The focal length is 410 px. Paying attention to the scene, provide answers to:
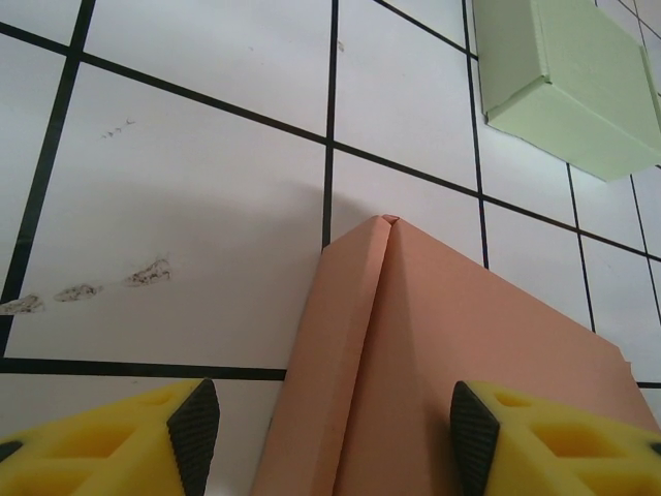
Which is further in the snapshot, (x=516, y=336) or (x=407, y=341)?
(x=516, y=336)

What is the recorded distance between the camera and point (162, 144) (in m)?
0.14

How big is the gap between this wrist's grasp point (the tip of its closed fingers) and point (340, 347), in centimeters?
2.5

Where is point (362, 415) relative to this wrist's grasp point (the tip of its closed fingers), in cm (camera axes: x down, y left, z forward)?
(0.9, -0.7, 1.3)

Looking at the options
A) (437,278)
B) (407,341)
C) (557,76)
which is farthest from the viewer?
(557,76)

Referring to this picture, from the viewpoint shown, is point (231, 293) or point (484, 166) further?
point (484, 166)

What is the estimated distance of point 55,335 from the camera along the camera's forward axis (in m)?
0.12

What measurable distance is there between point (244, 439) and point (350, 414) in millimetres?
45

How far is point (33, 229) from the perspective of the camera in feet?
0.39

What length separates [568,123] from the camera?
0.25 metres

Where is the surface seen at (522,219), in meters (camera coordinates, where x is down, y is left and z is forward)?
(-0.019, -0.118, 0.247)

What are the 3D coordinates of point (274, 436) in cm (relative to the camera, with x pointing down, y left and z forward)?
(6.0, 1.8, 13.2)

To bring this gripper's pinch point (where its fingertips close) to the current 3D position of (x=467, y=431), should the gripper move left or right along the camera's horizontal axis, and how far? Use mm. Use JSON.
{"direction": "right", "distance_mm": 27}

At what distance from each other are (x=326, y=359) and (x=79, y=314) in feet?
0.24

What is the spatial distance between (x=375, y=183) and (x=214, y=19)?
97 mm

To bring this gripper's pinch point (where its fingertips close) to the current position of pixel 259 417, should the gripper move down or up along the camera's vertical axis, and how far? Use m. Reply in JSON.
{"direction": "down", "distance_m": 0.023}

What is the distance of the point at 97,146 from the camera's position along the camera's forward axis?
132mm

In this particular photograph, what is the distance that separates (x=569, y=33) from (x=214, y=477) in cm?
30.2

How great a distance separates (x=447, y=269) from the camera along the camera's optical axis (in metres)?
0.14

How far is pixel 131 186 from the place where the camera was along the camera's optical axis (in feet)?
0.44

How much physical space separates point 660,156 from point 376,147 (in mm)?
226

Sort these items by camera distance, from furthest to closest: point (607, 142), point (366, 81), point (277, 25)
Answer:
point (607, 142) → point (366, 81) → point (277, 25)

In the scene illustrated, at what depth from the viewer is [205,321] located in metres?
0.14

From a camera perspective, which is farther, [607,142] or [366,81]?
[607,142]

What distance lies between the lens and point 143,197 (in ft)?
0.45

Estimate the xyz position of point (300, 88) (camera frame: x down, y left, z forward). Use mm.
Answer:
(-72, 13, 182)

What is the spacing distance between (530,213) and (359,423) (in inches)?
7.89
